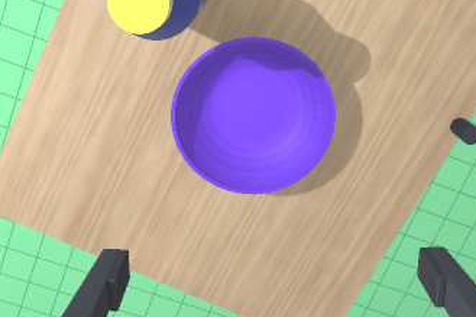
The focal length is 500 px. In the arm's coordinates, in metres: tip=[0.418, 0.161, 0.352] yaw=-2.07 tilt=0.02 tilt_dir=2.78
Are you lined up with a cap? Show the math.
Cap: at (465, 131)
Going straight down, the gripper lands at: (252, 72)
Error right in the picture ≈ 0.171 m
Error up in the picture ≈ -0.044 m
Picture right, in the arm's axes = (cos(yaw), sin(yaw)) = (cos(-2.07), sin(-2.07)) = (-0.479, -0.878)
Picture up, in the arm's axes = (-sin(yaw), cos(yaw)) = (0.878, -0.479)
Move = error right × picture right + error up × picture up = 0.171 × (-0.479, -0.878) + (-0.044) × (0.878, -0.479) = (-0.121, -0.129) m
New position = tip + move = (0.418, 0.161) + (-0.121, -0.129) = (0.297, 0.032) m
Length of the move = √((-0.121)² + (-0.129)²) = 0.177 m
Lined up (within 0.02 m)? 0.177 ≥ 0.02, so no
